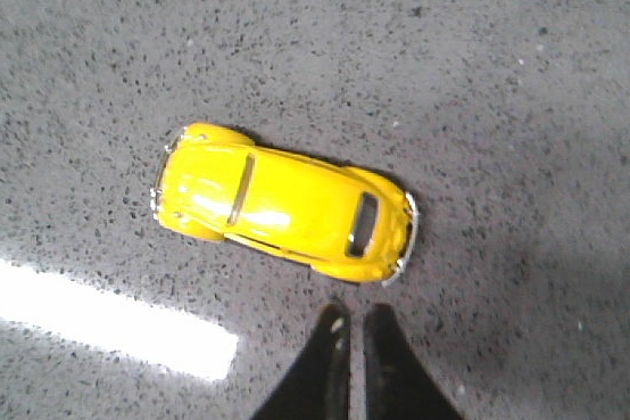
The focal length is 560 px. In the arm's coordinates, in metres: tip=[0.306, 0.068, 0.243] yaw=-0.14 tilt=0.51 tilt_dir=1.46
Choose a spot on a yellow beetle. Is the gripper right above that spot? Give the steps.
Yellow beetle: pixel (339, 220)
Spot straight below the gripper: (358, 309)
Gap right in the image ≈ -0.006 m
Gap up in the image ≈ 0.036 m
Image right, in the arm's axes = (cos(yaw), sin(yaw)) = (cos(-0.14), sin(-0.14)) = (0.990, -0.140)
Image up, in the arm's axes = (-sin(yaw), cos(yaw)) = (0.140, 0.990)
Move = gap right × image right + gap up × image up = -0.006 × (0.990, -0.140) + 0.036 × (0.140, 0.990) = (-0.001, 0.036) m
New position = tip + move = (0.306, 0.068) + (-0.001, 0.036) = (0.305, 0.104) m
Distance to move = √((-0.001)² + 0.036²) = 0.036 m
Lined up (within 0.02 m)? 0.036 ≥ 0.02, so no
